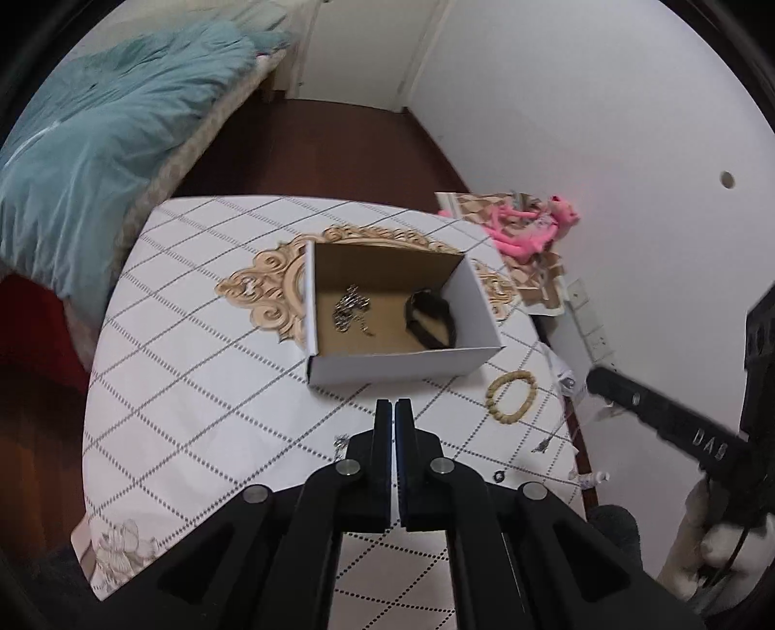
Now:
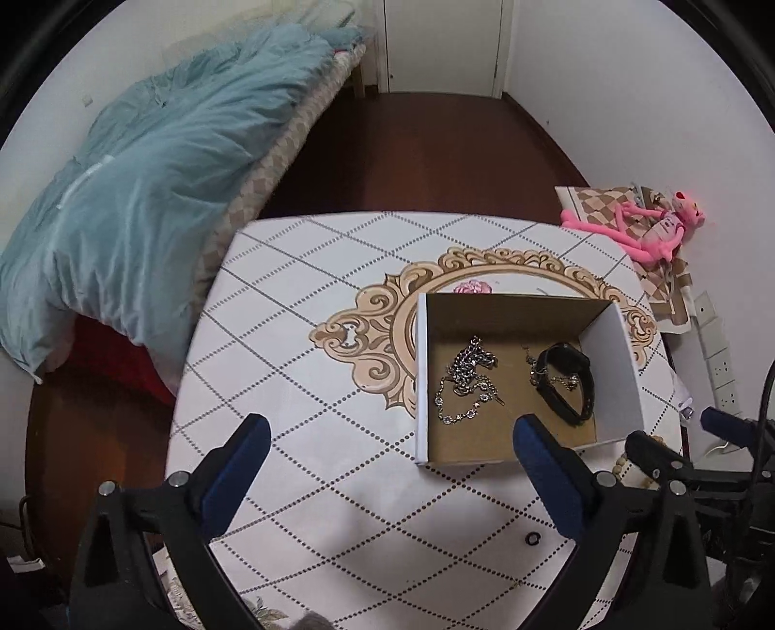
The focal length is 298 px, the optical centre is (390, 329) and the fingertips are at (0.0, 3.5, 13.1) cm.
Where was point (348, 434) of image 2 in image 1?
[248, 364]
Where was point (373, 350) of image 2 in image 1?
[267, 298]
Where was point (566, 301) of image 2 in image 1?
[426, 254]
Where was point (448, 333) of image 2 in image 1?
[330, 283]
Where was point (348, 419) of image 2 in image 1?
[248, 352]
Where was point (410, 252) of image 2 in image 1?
[300, 226]
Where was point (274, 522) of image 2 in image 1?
[188, 453]
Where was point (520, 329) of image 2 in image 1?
[391, 281]
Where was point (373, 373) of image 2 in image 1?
[268, 315]
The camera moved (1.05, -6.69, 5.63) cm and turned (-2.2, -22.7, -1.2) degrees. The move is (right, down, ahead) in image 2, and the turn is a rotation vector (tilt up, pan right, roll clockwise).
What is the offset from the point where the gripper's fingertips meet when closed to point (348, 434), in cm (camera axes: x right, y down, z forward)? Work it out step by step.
Same point in image 1: (248, 364)
Lens distortion: small
With the camera's turn undone = (248, 364) rotated by (2.2, 22.7, 1.2) degrees = (375, 348)
Disparity in y = 348 - 434 = -86 px
Pixels from centre = 348 - 329 = 19 px
Depth = (focal length × move down - pixels from centre × move ahead) / disparity = (298 × (-6.69) - 19 × 5.63) / (-86) = (-1993.62 - 106.97) / (-86) = -2100.59 / (-86) = 24.4 cm
Right of the camera ≈ -3.6 cm
Down from the camera ≈ 9.0 cm
From the fingertips = (right, down, depth) - fingertips = (-3.6, 9.0, 24.4) - (0.0, 3.5, 13.1) = (-3.6, 5.5, 11.3) cm
Between the fingers? no
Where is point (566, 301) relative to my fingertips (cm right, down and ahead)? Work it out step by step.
Same point in image 1: (426, 254)
Lens distortion: large, but it mostly cancels out here
With the camera's turn undone = (426, 254) rotated by (2.2, 22.7, 1.2) degrees = (563, 232)
Disparity in y = 232 - 301 = -69 px
Pixels from centre = 232 - 329 = -97 px
Depth = (focal length × move down - pixels from centre × move ahead) / disparity = (298 × (-6.69) - (-97) × 5.63) / (-69) = (-1993.62 - (-546.11)) / (-69) = -1447.51 / (-69) = 21.0 cm
Right of the camera ≈ 14.4 cm
Down from the camera ≈ -2.3 cm
From the fingertips = (right, down, depth) - fingertips = (14.4, -2.3, 21.0) - (0.0, 3.5, 13.1) = (14.4, -5.8, 7.9) cm
Between the fingers? no
